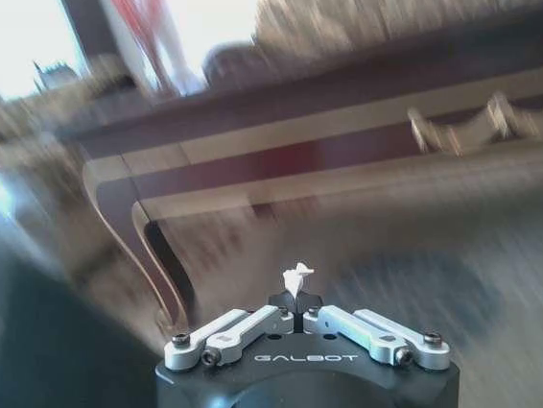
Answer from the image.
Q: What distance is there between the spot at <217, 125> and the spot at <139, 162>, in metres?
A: ~0.171 m
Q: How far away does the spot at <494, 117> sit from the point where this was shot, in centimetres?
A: ~44.8 cm
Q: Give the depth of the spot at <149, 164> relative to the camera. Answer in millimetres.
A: ~641 mm
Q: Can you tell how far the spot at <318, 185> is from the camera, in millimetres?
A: ~579 mm
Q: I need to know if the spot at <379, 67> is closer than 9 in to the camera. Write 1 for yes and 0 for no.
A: 0
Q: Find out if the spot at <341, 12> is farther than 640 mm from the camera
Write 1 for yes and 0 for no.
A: 1
